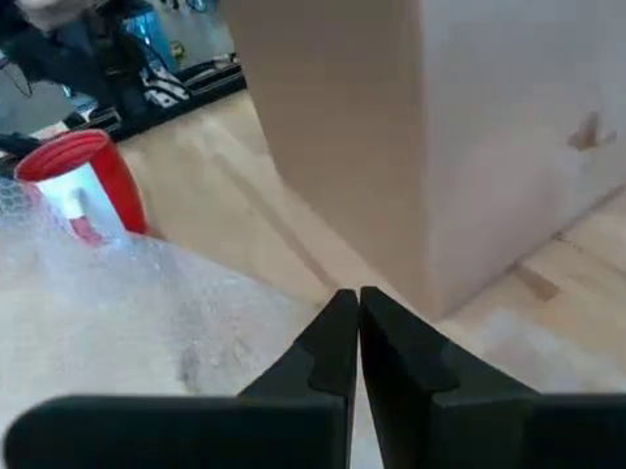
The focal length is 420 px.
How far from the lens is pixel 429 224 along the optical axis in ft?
0.79

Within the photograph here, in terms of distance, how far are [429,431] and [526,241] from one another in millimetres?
294

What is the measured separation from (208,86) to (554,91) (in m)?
0.57

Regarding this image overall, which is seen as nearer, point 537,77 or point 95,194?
point 537,77

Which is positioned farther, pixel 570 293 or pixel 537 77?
pixel 570 293

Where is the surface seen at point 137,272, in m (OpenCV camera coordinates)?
(-0.170, 0.037, 0.414)

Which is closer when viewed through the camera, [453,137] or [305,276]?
[453,137]

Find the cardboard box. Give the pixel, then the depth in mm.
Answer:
(468, 130), 211 mm

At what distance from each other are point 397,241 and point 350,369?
232 millimetres

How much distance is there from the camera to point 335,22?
217mm

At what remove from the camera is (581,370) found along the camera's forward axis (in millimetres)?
255

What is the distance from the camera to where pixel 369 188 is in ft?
0.94

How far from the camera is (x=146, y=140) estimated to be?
2.075ft

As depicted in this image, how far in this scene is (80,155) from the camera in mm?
417

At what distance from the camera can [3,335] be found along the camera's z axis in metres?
0.39

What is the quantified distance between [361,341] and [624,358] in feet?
0.82

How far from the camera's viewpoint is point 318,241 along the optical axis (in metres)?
0.39

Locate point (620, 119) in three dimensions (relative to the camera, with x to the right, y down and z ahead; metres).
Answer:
(0.217, -0.082, 0.291)
